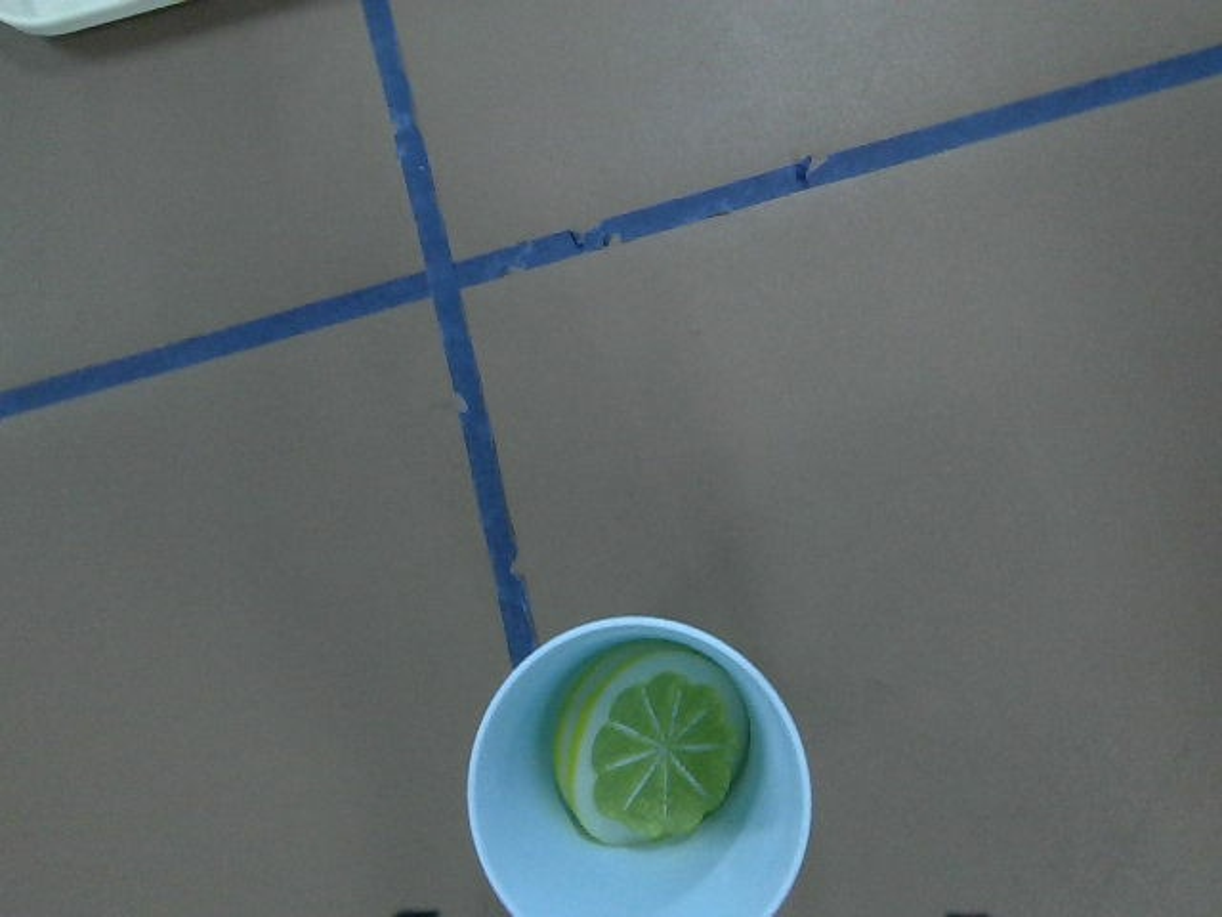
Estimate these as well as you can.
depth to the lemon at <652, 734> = 10 inches
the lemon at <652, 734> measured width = 2 inches
